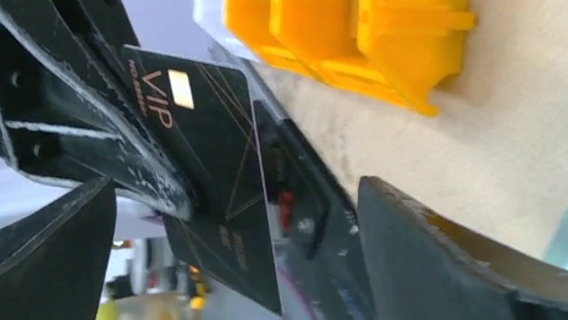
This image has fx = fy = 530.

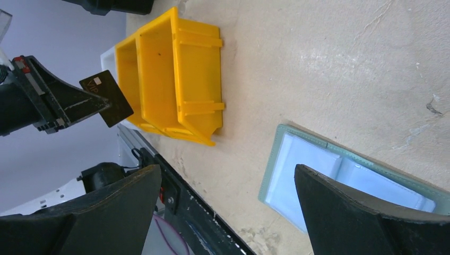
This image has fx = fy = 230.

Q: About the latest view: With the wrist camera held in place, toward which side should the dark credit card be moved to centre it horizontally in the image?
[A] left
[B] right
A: B
